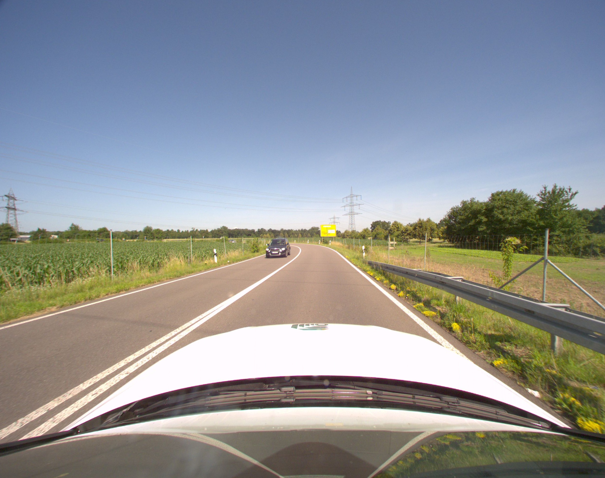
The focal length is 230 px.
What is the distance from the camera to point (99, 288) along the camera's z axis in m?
7.26

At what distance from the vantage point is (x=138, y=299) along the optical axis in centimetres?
600

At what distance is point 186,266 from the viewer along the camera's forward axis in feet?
41.1

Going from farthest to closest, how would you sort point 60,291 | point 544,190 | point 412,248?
point 412,248 > point 544,190 > point 60,291

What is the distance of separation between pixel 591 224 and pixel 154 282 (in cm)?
4448

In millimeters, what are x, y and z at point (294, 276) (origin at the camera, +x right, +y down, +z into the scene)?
(-467, 1523, 8916)

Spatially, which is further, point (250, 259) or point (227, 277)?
point (250, 259)

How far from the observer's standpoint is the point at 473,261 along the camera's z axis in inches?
877

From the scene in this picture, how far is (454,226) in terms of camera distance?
4116cm

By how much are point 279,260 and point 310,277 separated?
7439mm

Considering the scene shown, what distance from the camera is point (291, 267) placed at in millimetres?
12151

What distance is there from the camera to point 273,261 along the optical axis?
615 inches

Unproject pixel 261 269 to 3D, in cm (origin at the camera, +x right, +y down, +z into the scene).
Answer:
(-233, 161, 1171)

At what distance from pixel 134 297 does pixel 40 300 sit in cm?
188

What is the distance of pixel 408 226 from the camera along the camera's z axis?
70.6m

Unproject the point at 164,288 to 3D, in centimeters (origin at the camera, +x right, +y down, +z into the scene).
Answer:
(-468, 166, 745)

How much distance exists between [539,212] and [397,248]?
1952 centimetres

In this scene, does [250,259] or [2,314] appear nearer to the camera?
[2,314]

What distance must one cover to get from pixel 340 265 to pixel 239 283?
19.9ft

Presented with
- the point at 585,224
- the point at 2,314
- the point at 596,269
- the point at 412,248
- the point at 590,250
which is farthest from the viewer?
the point at 412,248

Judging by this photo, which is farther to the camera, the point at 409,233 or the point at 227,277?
the point at 409,233

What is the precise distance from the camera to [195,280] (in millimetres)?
8712

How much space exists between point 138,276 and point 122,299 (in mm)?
3863
